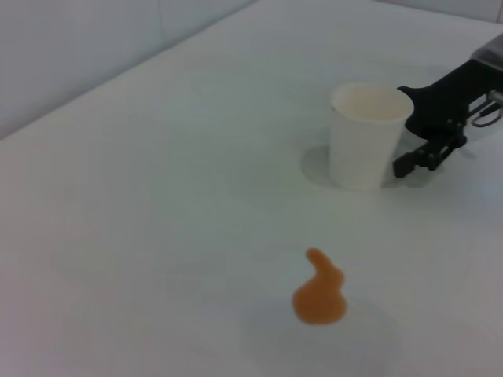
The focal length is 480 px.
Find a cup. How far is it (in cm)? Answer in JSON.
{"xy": [368, 136], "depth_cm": 40.0}
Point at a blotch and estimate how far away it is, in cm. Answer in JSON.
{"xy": [320, 291], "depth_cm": 35.3}
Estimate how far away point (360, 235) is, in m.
0.402
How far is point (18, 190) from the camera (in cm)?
43.6
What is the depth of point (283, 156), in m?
0.490
